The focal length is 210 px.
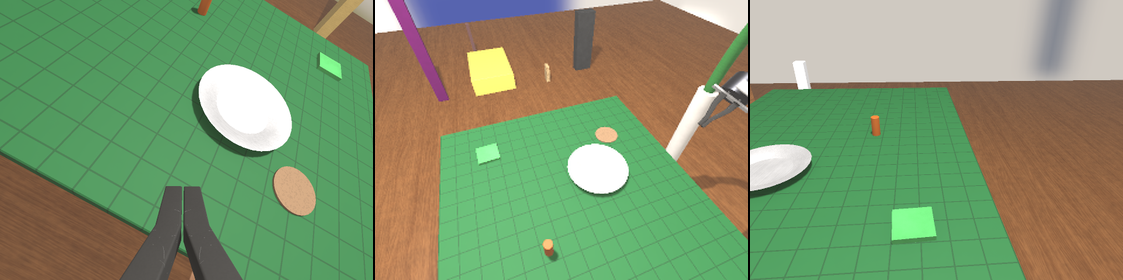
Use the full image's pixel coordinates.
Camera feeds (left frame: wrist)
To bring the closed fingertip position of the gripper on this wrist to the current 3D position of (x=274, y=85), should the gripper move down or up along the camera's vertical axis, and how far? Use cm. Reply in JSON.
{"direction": "up", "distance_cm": 16.3}

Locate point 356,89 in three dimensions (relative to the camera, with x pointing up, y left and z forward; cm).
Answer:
(15.0, -50.1, 62.6)

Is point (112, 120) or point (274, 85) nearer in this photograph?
point (112, 120)

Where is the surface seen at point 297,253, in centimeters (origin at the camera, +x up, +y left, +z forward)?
(-17.3, -16.8, 32.3)

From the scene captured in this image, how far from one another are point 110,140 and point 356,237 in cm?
45.0

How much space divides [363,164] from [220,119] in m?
0.352

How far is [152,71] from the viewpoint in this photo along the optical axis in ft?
1.315

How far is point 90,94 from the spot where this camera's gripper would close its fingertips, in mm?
281

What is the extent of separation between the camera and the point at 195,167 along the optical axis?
0.337 m

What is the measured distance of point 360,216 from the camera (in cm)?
39.9

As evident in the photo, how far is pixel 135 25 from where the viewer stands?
44.6cm

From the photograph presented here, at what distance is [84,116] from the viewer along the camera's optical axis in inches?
12.46

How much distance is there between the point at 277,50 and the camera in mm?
583

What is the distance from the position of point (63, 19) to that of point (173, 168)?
34.4 centimetres

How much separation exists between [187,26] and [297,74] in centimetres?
30.8

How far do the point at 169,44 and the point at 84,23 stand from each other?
0.546 ft

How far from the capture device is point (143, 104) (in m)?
0.361

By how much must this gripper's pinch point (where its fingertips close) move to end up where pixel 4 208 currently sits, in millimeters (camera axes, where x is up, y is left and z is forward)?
(-288, 844, 867)

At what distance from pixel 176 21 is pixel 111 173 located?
394 mm

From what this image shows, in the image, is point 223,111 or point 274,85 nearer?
point 223,111

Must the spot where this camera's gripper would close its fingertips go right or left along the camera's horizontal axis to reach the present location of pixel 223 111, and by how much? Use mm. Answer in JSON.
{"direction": "right", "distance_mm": 73}

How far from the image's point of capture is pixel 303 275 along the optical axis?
0.311 meters

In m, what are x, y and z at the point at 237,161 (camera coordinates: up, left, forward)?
(-0.038, -0.089, 0.368)

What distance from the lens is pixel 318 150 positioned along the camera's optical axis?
447 millimetres

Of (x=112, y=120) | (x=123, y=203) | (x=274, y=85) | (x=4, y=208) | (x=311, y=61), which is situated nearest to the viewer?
(x=123, y=203)

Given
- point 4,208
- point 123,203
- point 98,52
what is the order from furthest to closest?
point 4,208 → point 98,52 → point 123,203
